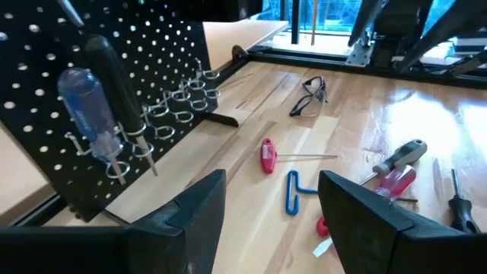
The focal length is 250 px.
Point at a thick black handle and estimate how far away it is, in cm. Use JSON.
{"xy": [105, 64], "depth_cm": 22.5}
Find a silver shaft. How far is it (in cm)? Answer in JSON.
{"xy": [141, 140], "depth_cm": 30.2}
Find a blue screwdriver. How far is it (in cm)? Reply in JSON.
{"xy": [80, 88], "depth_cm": 17.1}
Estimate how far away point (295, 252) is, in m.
0.283
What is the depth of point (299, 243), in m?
0.291
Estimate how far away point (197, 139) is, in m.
0.466
